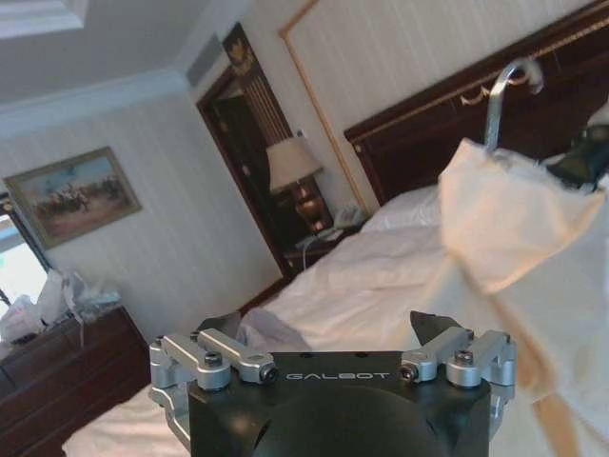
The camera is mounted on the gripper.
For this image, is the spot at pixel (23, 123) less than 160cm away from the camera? No
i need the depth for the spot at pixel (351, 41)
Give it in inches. Close to 87.5in.
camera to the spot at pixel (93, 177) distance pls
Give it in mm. 3169mm from the camera.
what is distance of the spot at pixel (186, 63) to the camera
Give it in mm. Estimated at 3525mm.
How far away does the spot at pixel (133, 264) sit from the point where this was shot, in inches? It's about 128.9in away.
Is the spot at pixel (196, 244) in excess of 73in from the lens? Yes
